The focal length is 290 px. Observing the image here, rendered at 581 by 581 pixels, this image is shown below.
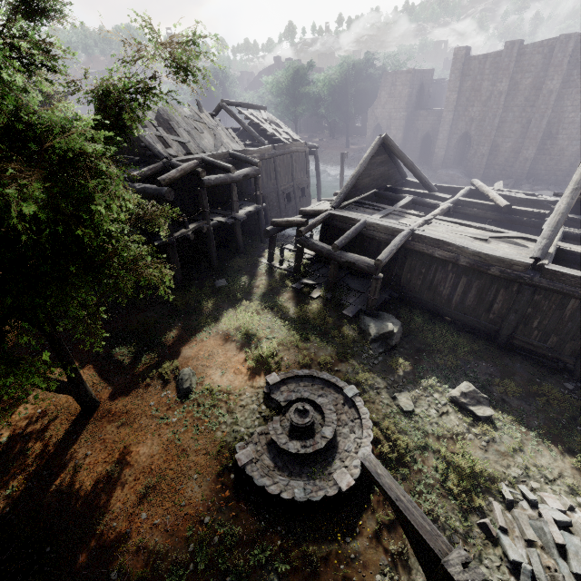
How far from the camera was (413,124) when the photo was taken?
39.2 m

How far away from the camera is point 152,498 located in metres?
7.61

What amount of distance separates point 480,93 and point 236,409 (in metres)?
40.8

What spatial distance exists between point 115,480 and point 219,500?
9.82 feet

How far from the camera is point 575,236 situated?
12.5 m

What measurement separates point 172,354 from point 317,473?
284 inches

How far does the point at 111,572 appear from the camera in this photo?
6.48 metres

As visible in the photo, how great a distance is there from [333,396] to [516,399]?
6.30 meters

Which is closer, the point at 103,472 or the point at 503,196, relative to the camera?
the point at 103,472

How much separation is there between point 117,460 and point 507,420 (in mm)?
12055

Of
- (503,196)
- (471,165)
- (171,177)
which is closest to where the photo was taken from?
(171,177)

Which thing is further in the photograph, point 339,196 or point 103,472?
point 339,196

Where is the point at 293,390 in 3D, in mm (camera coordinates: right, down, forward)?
(104, 3286, 9516)

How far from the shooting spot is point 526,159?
30984 millimetres

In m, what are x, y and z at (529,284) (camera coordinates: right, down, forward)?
(8.67, -0.21, 10.53)

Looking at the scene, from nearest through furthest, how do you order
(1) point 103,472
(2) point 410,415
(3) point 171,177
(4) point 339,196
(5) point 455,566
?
(5) point 455,566 < (1) point 103,472 < (2) point 410,415 < (3) point 171,177 < (4) point 339,196

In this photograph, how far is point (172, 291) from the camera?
49.4 ft

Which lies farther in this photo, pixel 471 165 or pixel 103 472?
pixel 471 165

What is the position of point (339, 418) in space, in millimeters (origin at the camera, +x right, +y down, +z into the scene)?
(1506, 3983, 9008)

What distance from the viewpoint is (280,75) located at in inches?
1857

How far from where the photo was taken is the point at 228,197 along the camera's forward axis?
19.6 meters

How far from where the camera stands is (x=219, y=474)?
8.09 m

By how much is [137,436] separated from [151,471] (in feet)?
4.36
